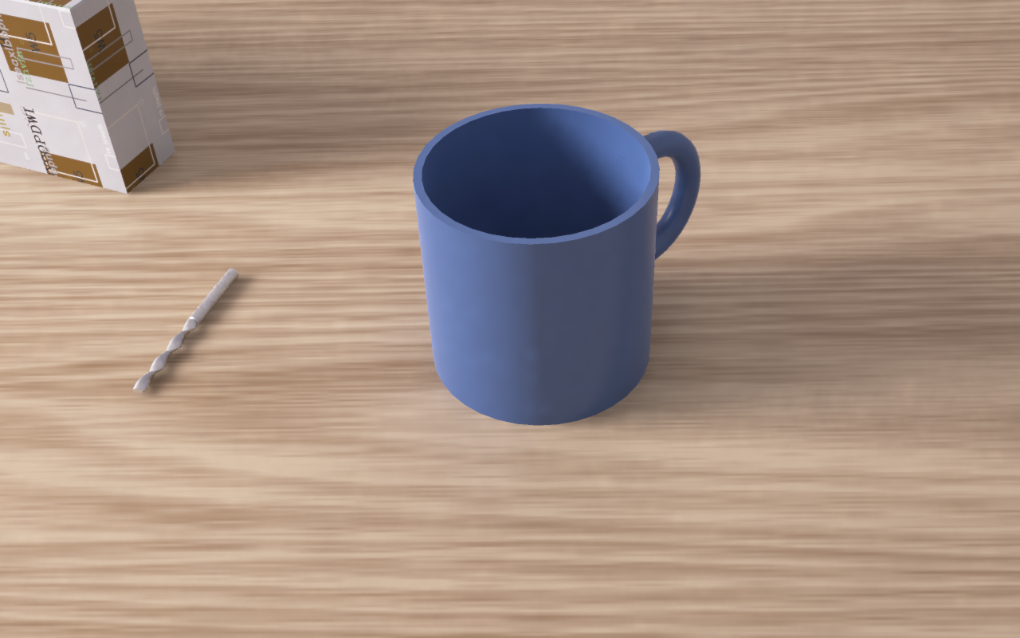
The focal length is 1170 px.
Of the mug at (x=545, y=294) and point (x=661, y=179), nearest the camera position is the mug at (x=545, y=294).
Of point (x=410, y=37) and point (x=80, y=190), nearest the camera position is point (x=80, y=190).
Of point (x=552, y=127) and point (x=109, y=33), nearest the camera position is point (x=552, y=127).
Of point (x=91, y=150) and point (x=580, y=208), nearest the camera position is point (x=580, y=208).
